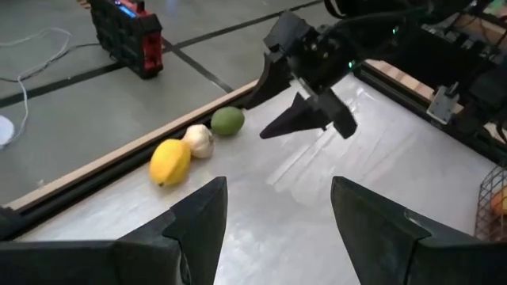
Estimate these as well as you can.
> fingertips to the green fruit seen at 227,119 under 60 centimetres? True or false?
True
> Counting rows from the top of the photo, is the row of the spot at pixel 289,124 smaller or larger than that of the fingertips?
Smaller
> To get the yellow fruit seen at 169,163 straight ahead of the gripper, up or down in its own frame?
Down
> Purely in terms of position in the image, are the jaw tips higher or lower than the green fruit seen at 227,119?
Lower
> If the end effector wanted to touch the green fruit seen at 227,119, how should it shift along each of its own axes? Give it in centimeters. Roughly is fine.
6 centimetres left / 4 centimetres down / 30 centimetres forward
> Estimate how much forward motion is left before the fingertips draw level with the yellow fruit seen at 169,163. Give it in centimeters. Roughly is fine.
20 centimetres
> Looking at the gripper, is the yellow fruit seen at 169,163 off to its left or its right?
Left
